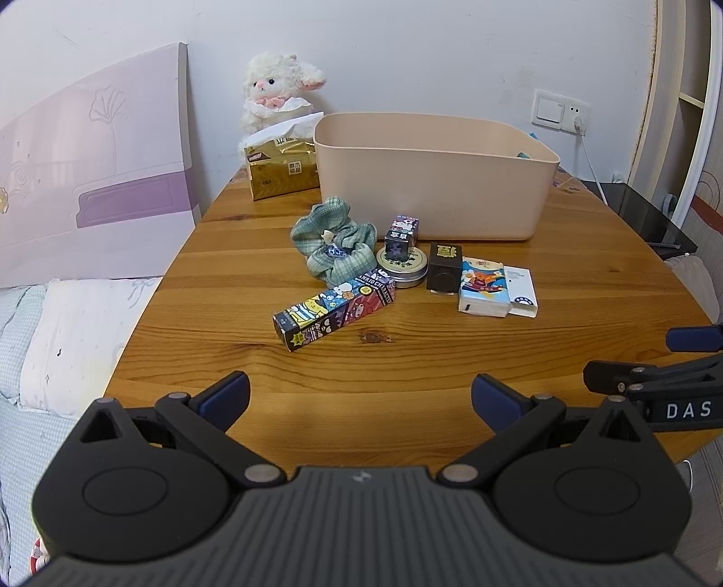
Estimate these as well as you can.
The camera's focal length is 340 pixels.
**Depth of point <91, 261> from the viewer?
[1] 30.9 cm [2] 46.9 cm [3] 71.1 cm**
[3]

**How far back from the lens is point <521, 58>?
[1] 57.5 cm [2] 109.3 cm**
[1]

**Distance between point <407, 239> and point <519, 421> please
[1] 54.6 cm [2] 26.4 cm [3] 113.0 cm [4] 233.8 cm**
[2]

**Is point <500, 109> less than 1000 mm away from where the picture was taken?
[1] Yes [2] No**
[1]

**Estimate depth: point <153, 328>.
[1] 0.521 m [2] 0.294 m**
[2]

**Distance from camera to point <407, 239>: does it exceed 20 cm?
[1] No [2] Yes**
[2]

